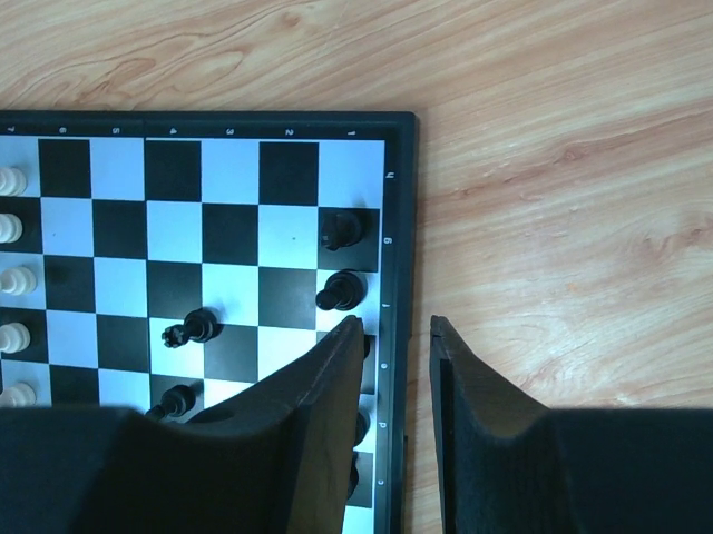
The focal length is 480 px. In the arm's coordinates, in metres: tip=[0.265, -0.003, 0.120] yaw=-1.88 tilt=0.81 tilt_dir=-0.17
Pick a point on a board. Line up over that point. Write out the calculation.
Board: pixel (174, 205)
Spot straight below the gripper: (432, 289)
Error right in the image ≈ -0.135 m
Error up in the image ≈ 0.044 m
Image right, in the arm's axes = (cos(yaw), sin(yaw)) = (cos(-1.88), sin(-1.88)) = (-0.304, -0.953)
Image up, in the arm's axes = (-sin(yaw), cos(yaw)) = (0.953, -0.304)
Move = error right × image right + error up × image up = -0.135 × (-0.304, -0.953) + 0.044 × (0.953, -0.304) = (0.083, 0.115) m
Target = tip + move = (0.265, -0.003) + (0.083, 0.115) = (0.348, 0.112) m
Distance to move = √(0.083² + 0.115²) = 0.142 m
Lined up to begin with (within 0.02 m)? 0.142 ≥ 0.02, so no
